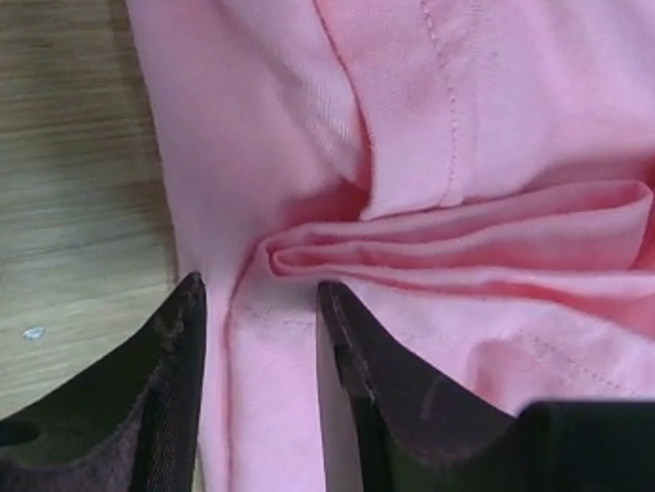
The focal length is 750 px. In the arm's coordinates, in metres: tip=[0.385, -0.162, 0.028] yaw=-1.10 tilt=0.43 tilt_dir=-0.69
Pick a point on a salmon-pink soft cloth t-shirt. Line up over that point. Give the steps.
Salmon-pink soft cloth t-shirt: pixel (510, 21)
Spot straight below the gripper: (256, 273)
Gap right in the picture ≈ 0.049 m
Gap up in the picture ≈ 0.048 m
Picture right, in the arm's axes = (cos(yaw), sin(yaw)) = (cos(-1.10), sin(-1.10)) = (0.454, -0.891)
Picture up, in the arm's axes = (-sin(yaw), cos(yaw)) = (0.891, 0.454)
Move = gap right × picture right + gap up × picture up = 0.049 × (0.454, -0.891) + 0.048 × (0.891, 0.454) = (0.065, -0.022) m
New position = tip + move = (0.385, -0.162) + (0.065, -0.022) = (0.450, -0.184) m
Length of the move = √(0.065² + (-0.022)²) = 0.069 m
Already lined up (within 0.02 m)? 0.069 ≥ 0.02, so no
